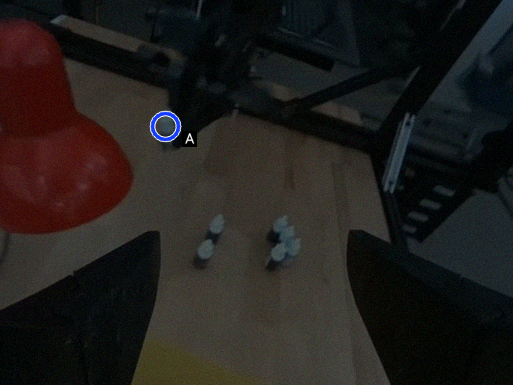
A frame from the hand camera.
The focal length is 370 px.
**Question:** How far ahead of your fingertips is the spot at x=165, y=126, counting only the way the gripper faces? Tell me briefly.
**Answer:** 319 mm along the approach axis.

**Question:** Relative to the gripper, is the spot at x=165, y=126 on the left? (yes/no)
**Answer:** Yes.

